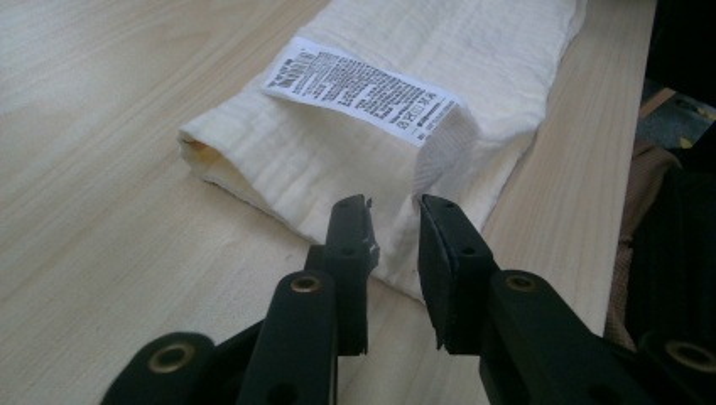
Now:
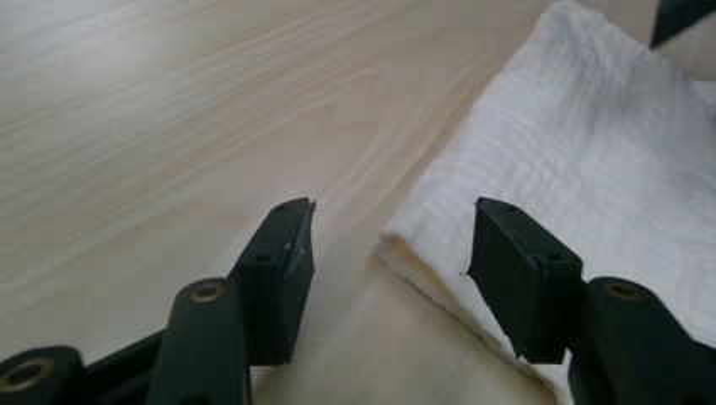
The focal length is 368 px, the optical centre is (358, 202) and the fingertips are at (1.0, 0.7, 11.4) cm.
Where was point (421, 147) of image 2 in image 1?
[251, 47]
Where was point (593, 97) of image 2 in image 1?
out of view
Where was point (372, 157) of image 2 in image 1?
[201, 60]
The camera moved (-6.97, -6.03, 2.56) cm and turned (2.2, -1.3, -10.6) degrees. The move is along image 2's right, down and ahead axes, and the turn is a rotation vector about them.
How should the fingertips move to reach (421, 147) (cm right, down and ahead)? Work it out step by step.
Same point in image 1: (251, 47)
Lens distortion: small
Corrected for the turn = (251, 47) rotated by (-2.2, 1.3, 10.6) degrees = (290, 48)
Parallax in x = 290 − 421 = -131 px
Pixels from centre = 290 − 358 = -68 px
Depth = (focal length × move right − pixels from centre × move ahead) / parallax = (368 × (-6.97) − (-68) × 2.56) / (-131) = (-2564.96 − (-174.08)) / (-131) = -2390.88 / (-131) = 18.3 cm
Right of the camera = (x − centre x) × depth / focal length = (421 − 358) × 18.3 / 368 = 3.1 cm
Down from the camera = (y − centre y) × depth / focal length = (147 − 202) × 18.3 / 368 = -2.7 cm
From the fingertips = (right, down, depth) − fingertips = (3.1, -2.7, 18.3) − (1.0, 0.7, 11.4) = (2.1, -3.4, 6.9) cm
Is that point where the fingertips would close? no
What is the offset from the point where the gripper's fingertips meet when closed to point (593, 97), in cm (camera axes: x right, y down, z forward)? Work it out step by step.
Same point in image 1: out of view, so can't triangulate
Depth by eye ≈ 22.3 cm
Right of the camera ≈ 14.4 cm
Down from the camera ≈ -6.5 cm
From the fingertips = (right, down, depth) − fingertips = (14.4, -6.5, 22.3) − (1.0, 0.7, 11.4) = (13.4, -7.2, 10.9) cm
Is that point where the fingertips would close? no
